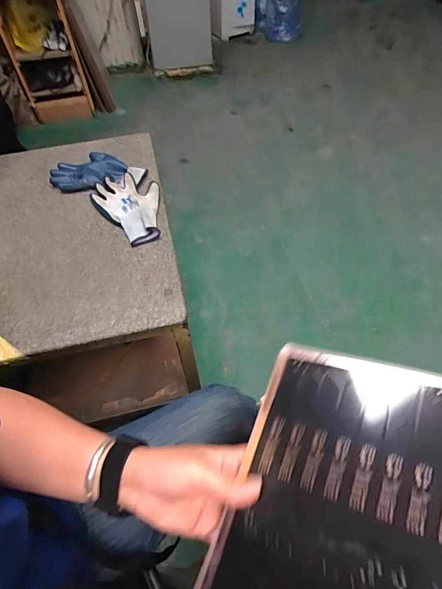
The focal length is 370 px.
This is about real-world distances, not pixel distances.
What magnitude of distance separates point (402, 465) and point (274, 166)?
1714 mm

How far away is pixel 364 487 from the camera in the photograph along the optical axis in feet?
0.91

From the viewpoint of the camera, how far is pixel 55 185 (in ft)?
2.73

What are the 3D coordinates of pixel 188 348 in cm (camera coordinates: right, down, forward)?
(-6.4, 10.4, 71.7)

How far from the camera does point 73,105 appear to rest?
189.8 cm

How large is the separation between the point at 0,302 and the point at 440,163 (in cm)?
182.5

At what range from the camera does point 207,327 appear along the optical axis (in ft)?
4.00

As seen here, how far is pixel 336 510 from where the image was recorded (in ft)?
0.90

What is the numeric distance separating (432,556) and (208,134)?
2066 mm

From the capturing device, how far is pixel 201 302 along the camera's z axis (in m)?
1.30

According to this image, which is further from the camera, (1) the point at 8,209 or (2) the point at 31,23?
(2) the point at 31,23

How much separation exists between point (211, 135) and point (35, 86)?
2.866 ft

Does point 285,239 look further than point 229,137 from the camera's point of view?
No

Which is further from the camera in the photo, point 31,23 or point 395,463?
point 31,23

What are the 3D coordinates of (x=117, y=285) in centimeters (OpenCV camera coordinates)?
(-19.0, -1.7, 67.3)

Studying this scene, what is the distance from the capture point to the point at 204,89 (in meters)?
2.19

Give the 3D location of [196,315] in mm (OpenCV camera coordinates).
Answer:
(-84, 73, 1263)

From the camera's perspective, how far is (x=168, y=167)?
170.6 cm

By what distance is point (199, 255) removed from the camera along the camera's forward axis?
1.42m

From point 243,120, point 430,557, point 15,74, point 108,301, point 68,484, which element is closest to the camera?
point 430,557

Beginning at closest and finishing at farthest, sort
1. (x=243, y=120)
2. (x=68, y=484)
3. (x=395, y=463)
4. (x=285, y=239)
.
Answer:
(x=395, y=463) < (x=68, y=484) < (x=285, y=239) < (x=243, y=120)

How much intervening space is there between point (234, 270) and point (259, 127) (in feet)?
3.14

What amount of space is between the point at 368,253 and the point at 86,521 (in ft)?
4.27
